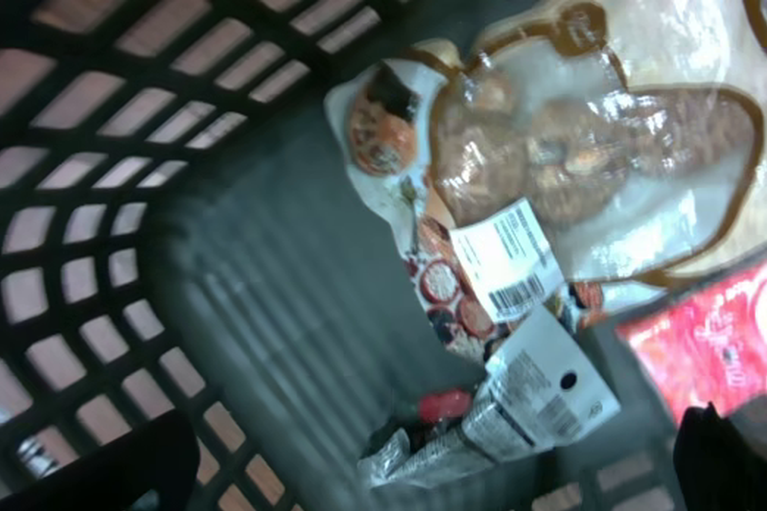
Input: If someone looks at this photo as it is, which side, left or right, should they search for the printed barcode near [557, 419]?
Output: right
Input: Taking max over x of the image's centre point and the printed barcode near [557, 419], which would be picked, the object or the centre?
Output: the object
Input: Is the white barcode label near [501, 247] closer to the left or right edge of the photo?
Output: right
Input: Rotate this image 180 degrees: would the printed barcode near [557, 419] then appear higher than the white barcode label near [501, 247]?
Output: yes
